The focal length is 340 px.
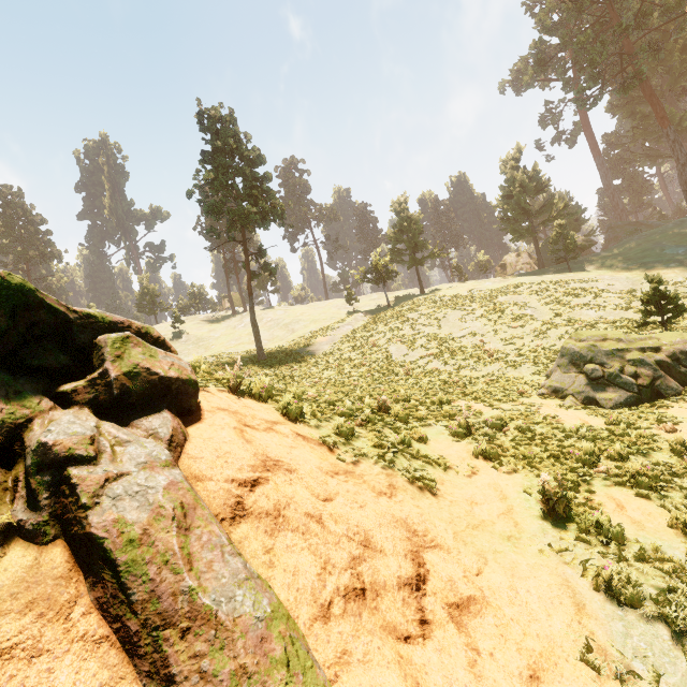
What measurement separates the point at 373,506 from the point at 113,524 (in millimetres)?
3917

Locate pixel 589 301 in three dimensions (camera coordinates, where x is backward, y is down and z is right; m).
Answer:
(-26.02, -3.21, 18.66)

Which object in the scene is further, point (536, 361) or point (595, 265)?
point (595, 265)

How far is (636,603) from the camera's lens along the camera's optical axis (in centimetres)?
480

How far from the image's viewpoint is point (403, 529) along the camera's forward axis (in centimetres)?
584

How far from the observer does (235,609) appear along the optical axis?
11.8ft

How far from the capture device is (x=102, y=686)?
307cm

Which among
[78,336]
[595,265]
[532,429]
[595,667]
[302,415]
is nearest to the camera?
[595,667]

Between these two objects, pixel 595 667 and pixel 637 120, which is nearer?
pixel 595 667

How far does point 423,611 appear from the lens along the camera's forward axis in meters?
4.78

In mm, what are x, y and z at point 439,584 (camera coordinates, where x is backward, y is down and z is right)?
(-5188, 3639, 1451)

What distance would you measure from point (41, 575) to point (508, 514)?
732cm

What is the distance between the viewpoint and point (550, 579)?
5.43 m

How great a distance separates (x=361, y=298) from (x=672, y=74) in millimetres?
56854

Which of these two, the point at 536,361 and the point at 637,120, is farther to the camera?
the point at 637,120

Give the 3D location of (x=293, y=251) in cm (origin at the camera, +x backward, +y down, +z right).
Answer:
(-7619, -2036, -1107)

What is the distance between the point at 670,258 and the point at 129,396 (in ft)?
147

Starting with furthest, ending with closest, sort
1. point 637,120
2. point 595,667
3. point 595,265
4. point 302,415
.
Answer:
point 637,120, point 595,265, point 302,415, point 595,667

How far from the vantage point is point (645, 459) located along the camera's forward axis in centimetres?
859

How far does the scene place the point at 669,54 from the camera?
170 ft

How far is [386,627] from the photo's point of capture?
14.3 feet

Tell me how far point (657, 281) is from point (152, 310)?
6673 cm

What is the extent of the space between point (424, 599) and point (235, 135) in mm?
36744
